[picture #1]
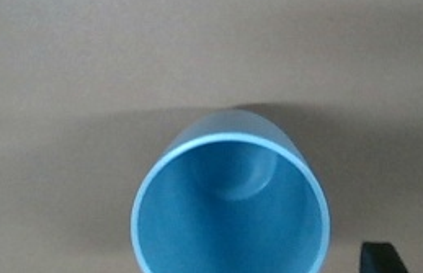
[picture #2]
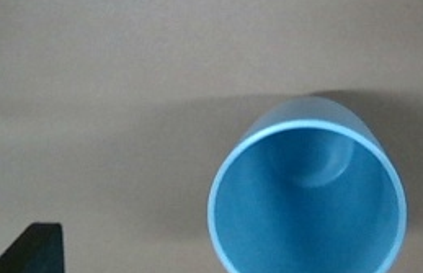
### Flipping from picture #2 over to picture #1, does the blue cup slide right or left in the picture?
Left.

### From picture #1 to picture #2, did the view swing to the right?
No.

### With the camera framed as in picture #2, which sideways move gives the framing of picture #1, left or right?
Right.

